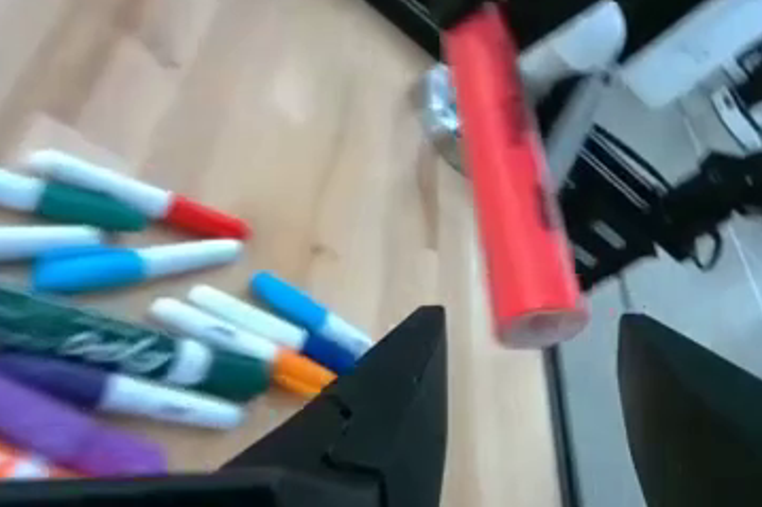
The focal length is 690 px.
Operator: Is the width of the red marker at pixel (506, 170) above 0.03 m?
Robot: nope
